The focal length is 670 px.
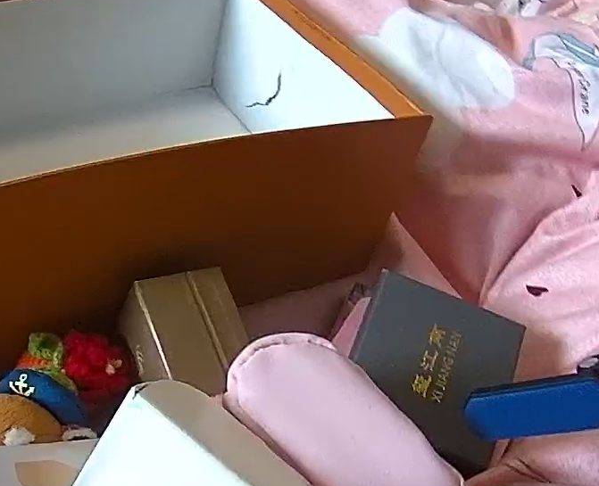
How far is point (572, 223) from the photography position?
0.40 metres

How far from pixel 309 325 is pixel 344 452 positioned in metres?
0.17

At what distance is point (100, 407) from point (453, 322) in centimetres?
16.3

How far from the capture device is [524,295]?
37.2cm

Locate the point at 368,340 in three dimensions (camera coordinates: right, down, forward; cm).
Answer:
(3.1, 4.2, 29.0)

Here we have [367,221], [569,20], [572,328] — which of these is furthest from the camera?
[569,20]

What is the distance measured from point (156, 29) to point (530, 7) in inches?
17.42

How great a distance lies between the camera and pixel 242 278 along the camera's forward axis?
0.35 m

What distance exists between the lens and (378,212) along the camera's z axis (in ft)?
1.24

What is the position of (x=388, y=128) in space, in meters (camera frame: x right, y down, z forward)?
(0.046, -0.058, 0.334)

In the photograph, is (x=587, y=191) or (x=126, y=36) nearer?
(x=587, y=191)

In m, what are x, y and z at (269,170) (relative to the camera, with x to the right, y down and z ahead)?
(-0.013, -0.033, 0.302)

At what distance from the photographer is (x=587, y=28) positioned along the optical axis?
0.48 m

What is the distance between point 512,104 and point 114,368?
293mm

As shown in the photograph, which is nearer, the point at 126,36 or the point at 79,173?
the point at 79,173

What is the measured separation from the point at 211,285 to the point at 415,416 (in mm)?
108

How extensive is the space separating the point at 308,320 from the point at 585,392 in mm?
201

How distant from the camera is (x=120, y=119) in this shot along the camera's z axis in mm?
471

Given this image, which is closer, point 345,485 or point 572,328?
point 345,485

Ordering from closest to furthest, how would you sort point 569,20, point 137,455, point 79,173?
1. point 137,455
2. point 79,173
3. point 569,20

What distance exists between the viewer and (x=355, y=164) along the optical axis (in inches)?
13.21

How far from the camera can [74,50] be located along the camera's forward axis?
432mm

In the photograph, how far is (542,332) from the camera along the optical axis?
0.34 metres
